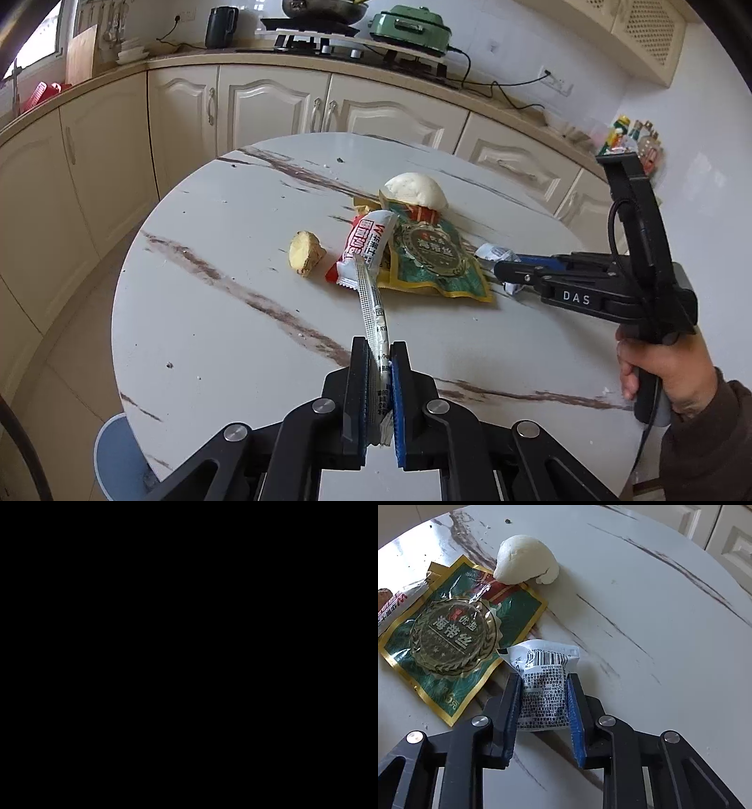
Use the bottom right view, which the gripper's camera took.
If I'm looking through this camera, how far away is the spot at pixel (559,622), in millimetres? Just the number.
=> 164
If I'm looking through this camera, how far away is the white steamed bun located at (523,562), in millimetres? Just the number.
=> 154
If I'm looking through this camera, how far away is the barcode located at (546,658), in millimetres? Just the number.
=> 122
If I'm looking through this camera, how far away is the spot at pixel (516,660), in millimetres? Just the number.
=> 124
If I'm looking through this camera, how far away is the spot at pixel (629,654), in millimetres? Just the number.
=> 153
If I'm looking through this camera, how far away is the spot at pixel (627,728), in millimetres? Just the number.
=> 80
